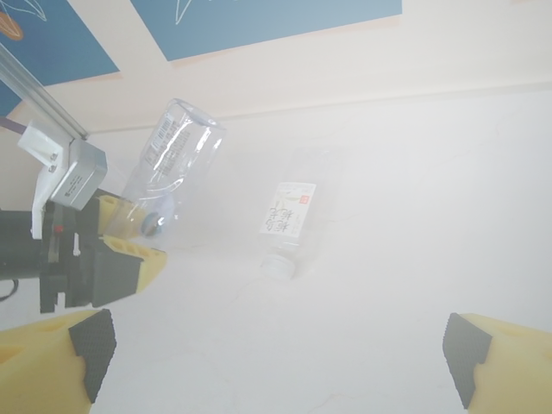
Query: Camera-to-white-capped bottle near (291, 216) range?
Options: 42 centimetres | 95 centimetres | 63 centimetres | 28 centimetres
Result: 42 centimetres
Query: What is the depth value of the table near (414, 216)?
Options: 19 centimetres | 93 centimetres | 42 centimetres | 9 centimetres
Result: 42 centimetres
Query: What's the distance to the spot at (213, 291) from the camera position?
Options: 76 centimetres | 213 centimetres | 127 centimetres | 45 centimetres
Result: 45 centimetres
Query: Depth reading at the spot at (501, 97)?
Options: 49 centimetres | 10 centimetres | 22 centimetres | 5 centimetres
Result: 49 centimetres
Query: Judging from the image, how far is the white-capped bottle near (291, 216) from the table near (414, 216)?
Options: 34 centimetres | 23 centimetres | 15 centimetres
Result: 15 centimetres
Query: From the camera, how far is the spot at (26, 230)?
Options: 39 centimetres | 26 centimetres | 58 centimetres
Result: 26 centimetres
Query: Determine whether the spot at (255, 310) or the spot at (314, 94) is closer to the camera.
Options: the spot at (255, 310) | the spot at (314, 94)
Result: the spot at (255, 310)
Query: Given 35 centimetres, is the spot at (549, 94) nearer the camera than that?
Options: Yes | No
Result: No
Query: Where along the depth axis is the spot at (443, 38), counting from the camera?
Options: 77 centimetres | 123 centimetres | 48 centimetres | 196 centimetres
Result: 48 centimetres
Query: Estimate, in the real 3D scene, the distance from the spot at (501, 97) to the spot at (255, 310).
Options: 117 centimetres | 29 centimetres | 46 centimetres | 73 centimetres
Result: 46 centimetres
